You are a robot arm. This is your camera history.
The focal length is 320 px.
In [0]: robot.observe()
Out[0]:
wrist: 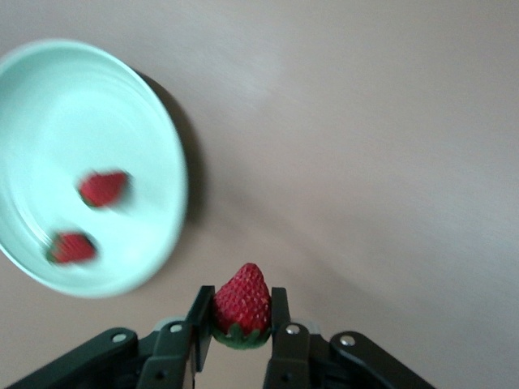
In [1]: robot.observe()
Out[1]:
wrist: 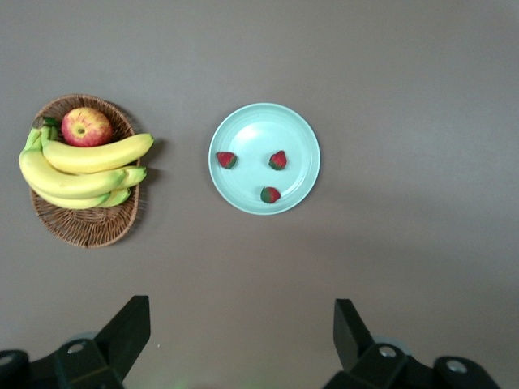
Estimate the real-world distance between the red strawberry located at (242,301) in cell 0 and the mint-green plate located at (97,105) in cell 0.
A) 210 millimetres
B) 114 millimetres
A
